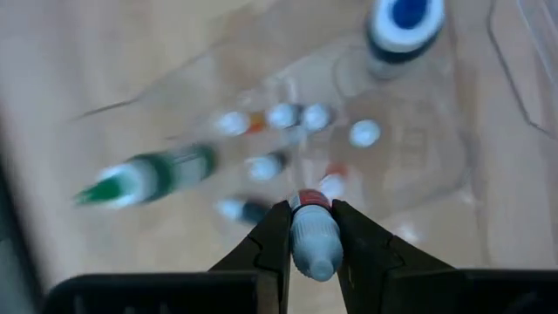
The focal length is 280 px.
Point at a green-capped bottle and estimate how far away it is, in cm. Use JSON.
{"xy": [153, 174], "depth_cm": 18.6}
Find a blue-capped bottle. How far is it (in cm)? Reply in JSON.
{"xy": [404, 33], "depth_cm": 13.6}
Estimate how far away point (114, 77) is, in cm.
28.4
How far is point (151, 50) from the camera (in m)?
0.268
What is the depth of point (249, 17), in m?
0.238
